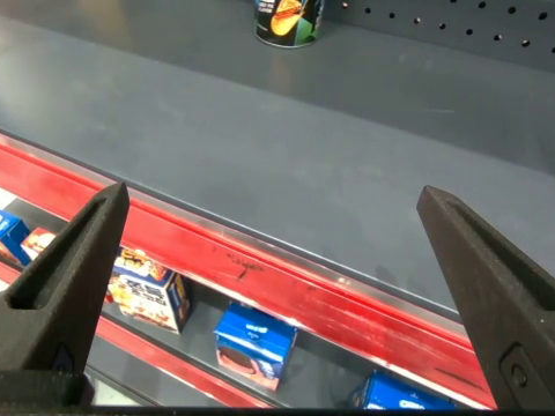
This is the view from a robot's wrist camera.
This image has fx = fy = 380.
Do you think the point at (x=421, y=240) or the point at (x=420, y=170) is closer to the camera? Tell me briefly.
the point at (x=421, y=240)
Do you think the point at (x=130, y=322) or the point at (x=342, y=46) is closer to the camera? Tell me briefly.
the point at (x=342, y=46)
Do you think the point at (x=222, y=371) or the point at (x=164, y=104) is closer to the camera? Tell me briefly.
the point at (x=164, y=104)
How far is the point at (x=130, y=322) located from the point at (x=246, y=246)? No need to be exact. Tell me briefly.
Straight line: 40 cm.
